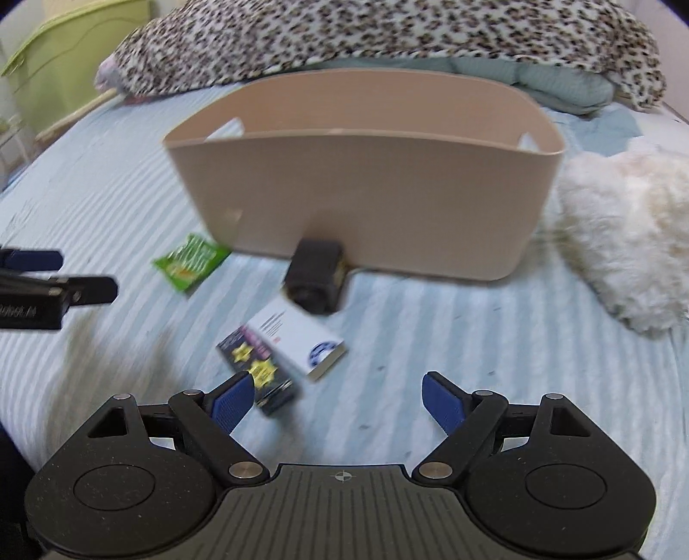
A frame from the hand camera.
Prompt: What's the camera's distance to point (294,41)?
Response: ~52.1 centimetres

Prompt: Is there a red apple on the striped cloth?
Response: No, there is no red apple on the cloth.

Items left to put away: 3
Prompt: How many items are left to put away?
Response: There are 3 items left to put away.

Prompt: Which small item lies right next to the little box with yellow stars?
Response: A white box with a blue logo

Prompt: What depth would a depth sensor at the camera report for the white box @ (302,340)?
Response: ~19.8 centimetres

Prompt: Is the starred dark box @ (259,366) at a shallower depth than the green packet @ (192,261)? Reply YES or NO.
Response: YES

Prompt: What depth does the camera see the black box @ (317,280) at?
Response: ~21.0 centimetres

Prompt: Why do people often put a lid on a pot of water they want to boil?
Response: A lid keeps the heat in, so the water boils sooner.

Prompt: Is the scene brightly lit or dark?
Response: The scene is brightly lit.

